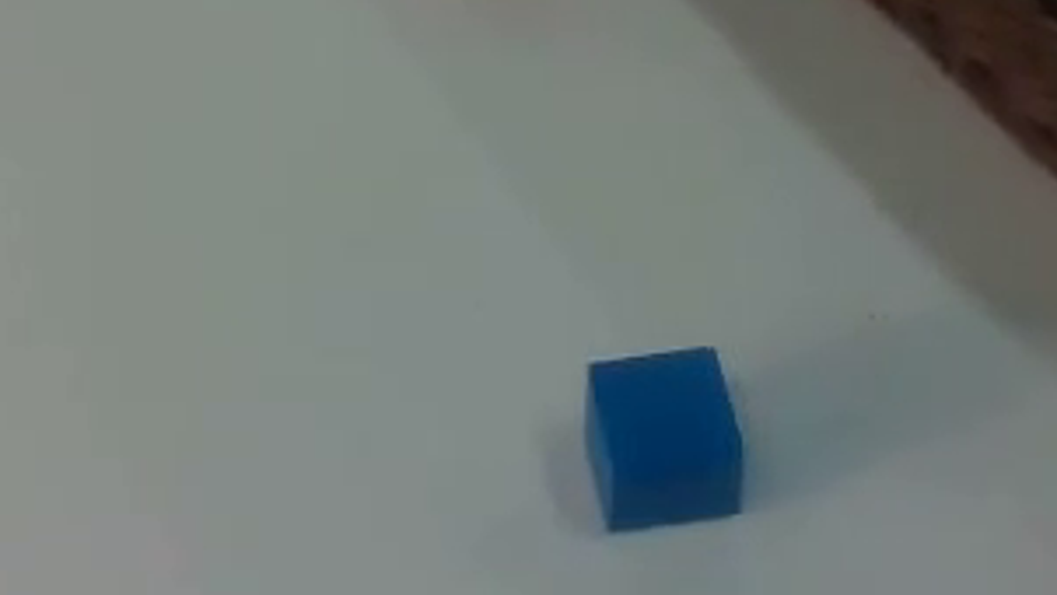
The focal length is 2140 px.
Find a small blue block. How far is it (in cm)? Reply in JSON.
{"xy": [659, 411], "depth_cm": 45.1}
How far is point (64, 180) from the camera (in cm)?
53.5
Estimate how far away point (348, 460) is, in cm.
47.9
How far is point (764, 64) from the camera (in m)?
0.559
